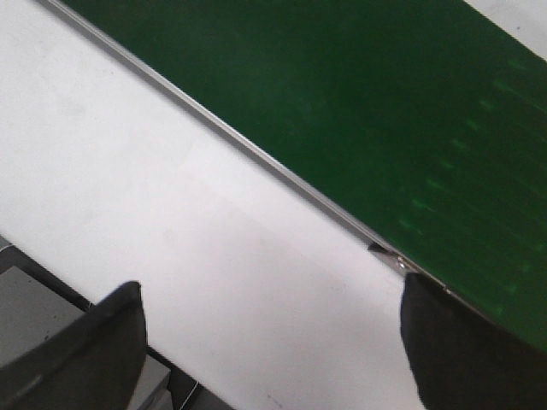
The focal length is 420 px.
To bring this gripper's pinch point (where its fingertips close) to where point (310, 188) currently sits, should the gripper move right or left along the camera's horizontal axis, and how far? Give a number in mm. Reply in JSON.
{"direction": "right", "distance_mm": 21}

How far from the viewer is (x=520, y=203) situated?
0.257 m

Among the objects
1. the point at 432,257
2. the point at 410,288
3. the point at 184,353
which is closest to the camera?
the point at 410,288

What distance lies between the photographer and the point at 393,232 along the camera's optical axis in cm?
25.3

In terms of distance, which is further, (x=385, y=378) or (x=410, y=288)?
(x=385, y=378)

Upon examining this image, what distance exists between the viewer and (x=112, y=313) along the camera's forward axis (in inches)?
3.66

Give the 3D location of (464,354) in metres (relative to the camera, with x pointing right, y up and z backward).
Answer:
(0.038, -0.031, -0.083)

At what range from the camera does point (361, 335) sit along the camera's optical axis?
31.9cm

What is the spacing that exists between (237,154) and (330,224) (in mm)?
89

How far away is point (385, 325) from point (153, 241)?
187mm

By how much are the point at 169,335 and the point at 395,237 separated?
0.586 ft

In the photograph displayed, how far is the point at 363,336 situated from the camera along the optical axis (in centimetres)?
31.9

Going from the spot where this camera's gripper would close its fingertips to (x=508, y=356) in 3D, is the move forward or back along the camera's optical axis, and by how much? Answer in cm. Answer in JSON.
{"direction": "back", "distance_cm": 4.2}

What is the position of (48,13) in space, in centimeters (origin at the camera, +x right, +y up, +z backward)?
(-16.9, 13.8, -32.2)

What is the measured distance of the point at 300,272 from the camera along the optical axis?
319 mm

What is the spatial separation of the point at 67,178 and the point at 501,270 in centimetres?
30.2

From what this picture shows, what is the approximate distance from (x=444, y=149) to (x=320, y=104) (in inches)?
3.15

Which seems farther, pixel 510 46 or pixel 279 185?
pixel 279 185

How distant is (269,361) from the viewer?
12.39 inches

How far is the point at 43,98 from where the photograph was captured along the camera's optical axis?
1.046 ft

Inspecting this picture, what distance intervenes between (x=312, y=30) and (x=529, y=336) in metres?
0.225

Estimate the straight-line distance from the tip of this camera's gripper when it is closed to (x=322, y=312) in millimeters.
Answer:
213

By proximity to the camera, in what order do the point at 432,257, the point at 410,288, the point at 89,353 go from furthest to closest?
the point at 432,257
the point at 410,288
the point at 89,353

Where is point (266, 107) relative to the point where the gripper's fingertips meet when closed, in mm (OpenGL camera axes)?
(-6, 85, -137)

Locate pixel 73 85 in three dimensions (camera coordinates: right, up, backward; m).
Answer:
(-0.149, 0.083, -0.320)

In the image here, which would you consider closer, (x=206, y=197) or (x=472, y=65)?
(x=472, y=65)

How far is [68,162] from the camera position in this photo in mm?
317
